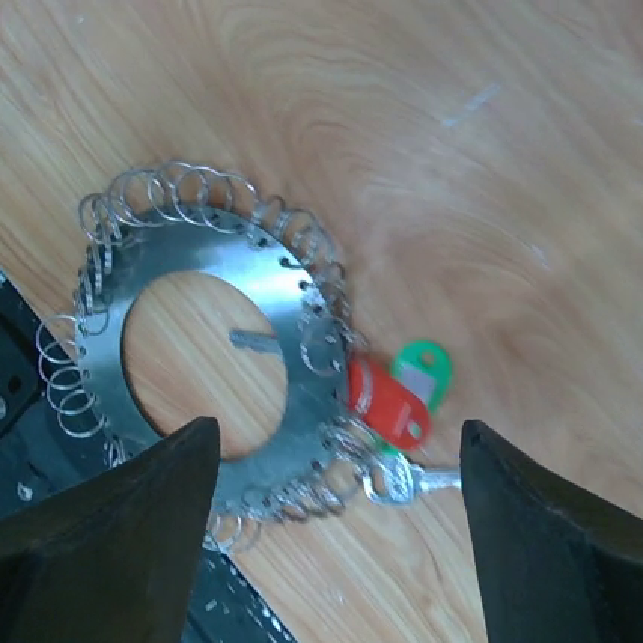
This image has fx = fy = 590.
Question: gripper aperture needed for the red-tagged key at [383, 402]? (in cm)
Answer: 2.0 cm.

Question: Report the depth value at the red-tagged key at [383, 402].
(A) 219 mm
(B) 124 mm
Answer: A

